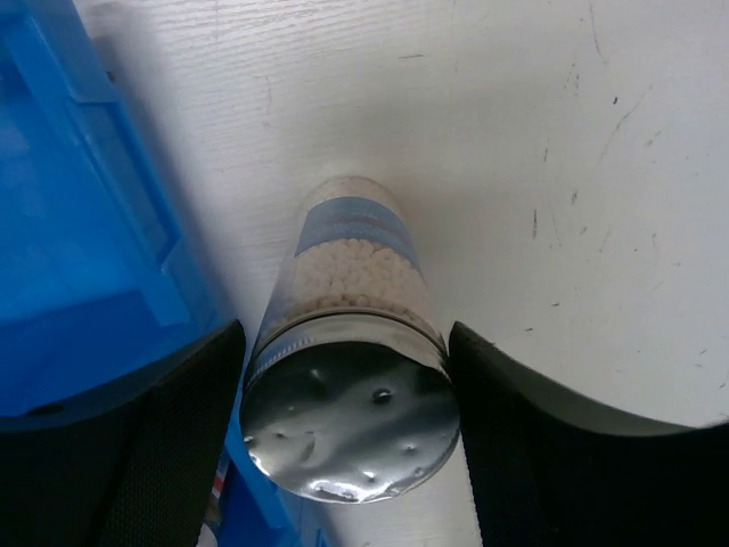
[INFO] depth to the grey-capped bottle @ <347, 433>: 11.0 centimetres
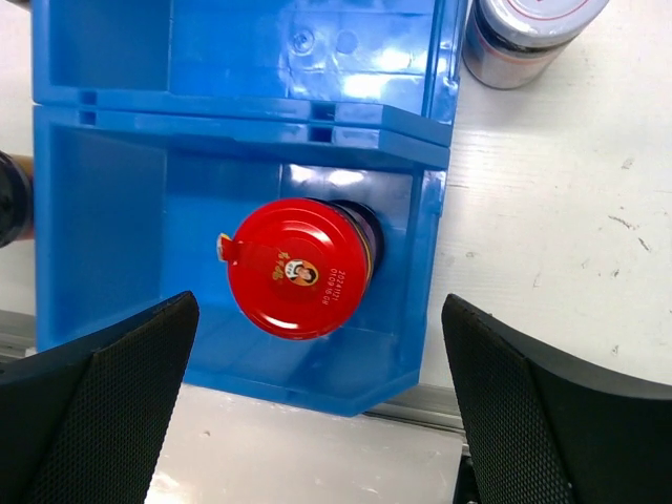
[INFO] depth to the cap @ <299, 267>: 18.6 centimetres
